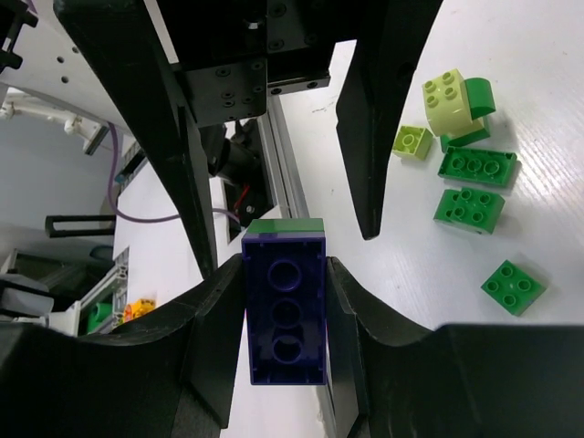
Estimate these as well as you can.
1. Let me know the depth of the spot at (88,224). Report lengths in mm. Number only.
1620
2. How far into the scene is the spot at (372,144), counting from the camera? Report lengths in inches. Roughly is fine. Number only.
6
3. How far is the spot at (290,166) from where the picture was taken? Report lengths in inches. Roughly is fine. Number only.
21
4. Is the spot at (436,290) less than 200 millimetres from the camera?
no
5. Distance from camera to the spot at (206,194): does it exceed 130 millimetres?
yes
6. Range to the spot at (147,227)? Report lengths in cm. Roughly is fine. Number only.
85
